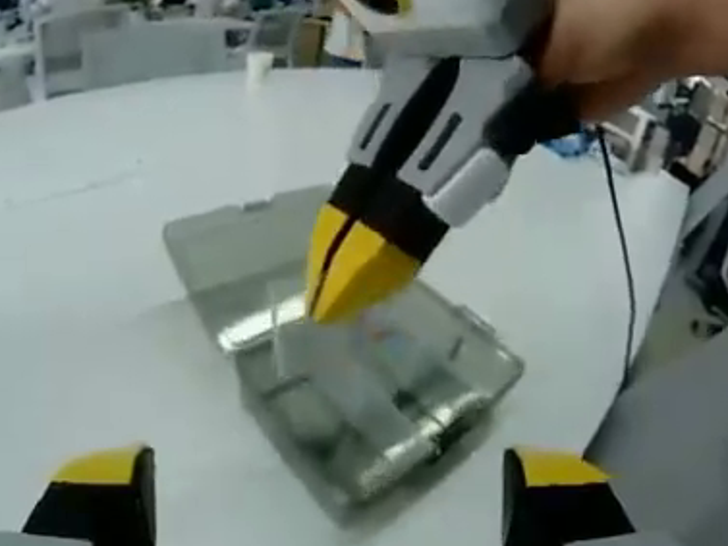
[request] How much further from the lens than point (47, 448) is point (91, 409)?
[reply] 34 mm
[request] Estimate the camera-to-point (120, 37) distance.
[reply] 835 mm
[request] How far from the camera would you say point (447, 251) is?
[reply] 465 mm
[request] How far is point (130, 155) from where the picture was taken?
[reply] 535 mm
